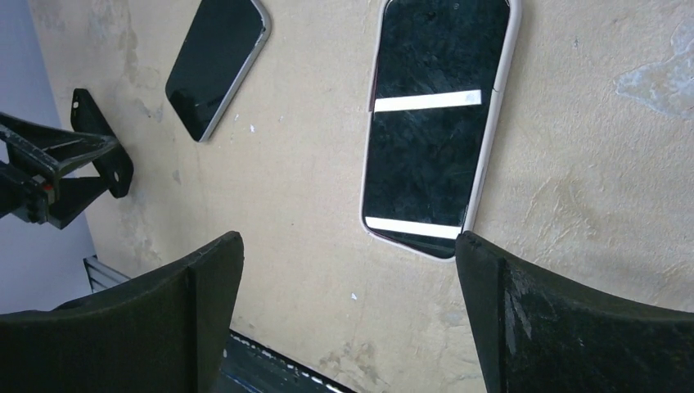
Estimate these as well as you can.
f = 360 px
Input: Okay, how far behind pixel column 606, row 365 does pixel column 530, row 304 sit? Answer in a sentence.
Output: Along the optical axis, pixel column 530, row 304 lies beyond pixel column 606, row 365 by 2.5 centimeters.
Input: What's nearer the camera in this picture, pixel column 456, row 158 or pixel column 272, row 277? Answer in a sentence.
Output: Of pixel column 272, row 277 and pixel column 456, row 158, the one nearer the lens is pixel column 456, row 158.
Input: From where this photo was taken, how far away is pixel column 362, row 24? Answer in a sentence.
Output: The camera is separated from pixel column 362, row 24 by 22.0 centimeters.
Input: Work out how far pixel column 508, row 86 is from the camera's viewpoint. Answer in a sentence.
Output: The depth of pixel column 508, row 86 is 18.2 centimeters.
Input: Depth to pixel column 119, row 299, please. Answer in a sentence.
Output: The camera sees pixel column 119, row 299 at a depth of 7.8 centimeters.
